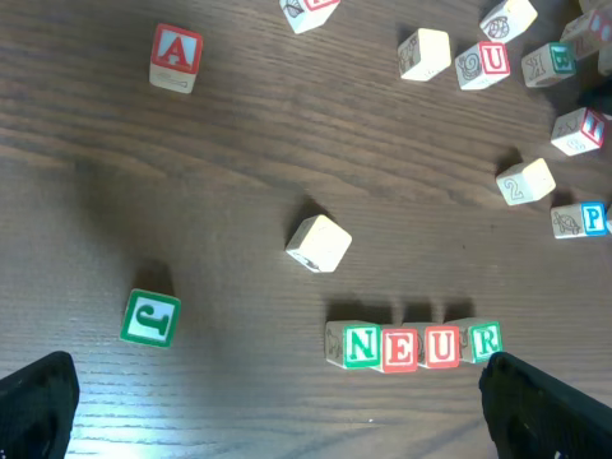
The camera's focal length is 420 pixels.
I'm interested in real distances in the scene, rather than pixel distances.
How far does pixel (338, 214) sit from pixel (472, 284)? Roughly is fine. Write numbers in words.
=> One hundred forty-one millimetres
What depth does the camera see pixel (420, 170) at? Roughly is fine. Write numbers in words.
=> Three hundred sixty-six millimetres
Seen from the camera, which is farther off, pixel (472, 284) or pixel (172, 282)?
=> Pixel (472, 284)
